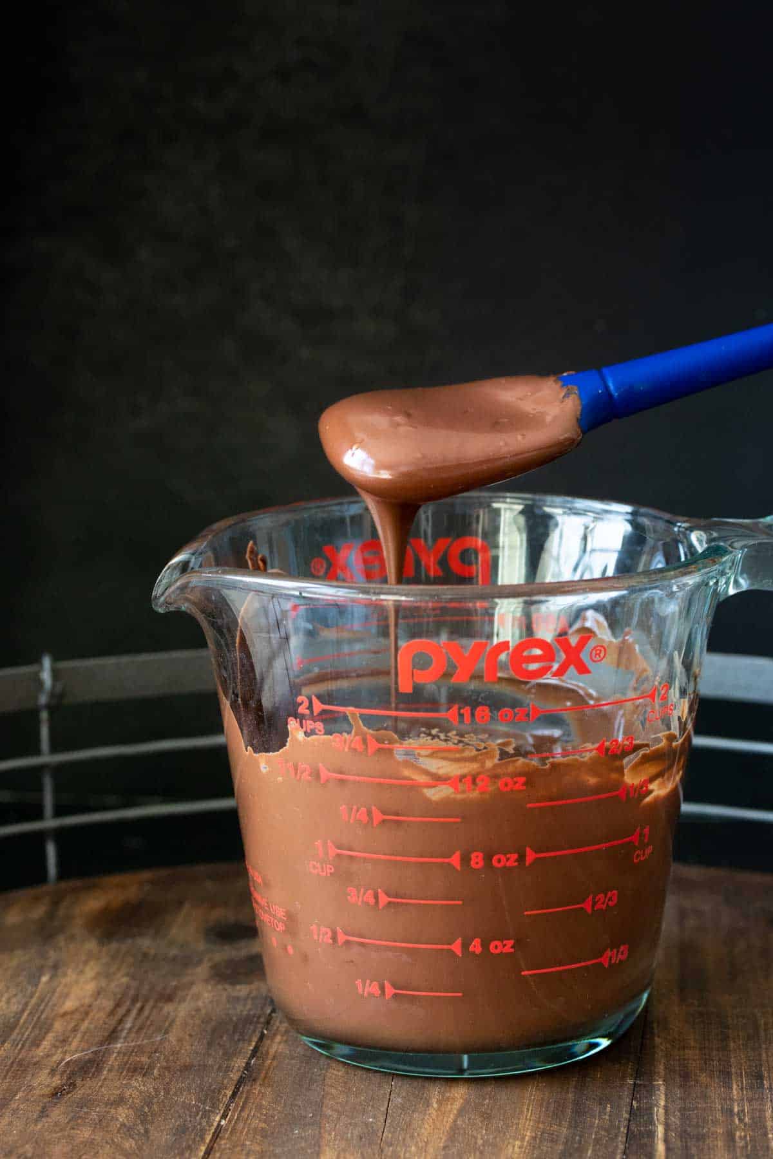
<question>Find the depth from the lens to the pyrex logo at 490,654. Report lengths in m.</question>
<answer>It's roughly 0.403 m from the lens.</answer>
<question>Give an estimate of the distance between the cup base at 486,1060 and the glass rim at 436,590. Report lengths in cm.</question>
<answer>I'd say 10.7 cm.</answer>
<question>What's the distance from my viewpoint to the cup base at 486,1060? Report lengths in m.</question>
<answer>Maybe 0.423 m.</answer>
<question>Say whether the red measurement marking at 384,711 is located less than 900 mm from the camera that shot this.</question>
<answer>yes</answer>
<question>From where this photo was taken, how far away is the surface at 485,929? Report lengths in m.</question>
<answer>0.411 m from the camera.</answer>
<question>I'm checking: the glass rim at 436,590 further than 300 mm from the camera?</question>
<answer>yes</answer>
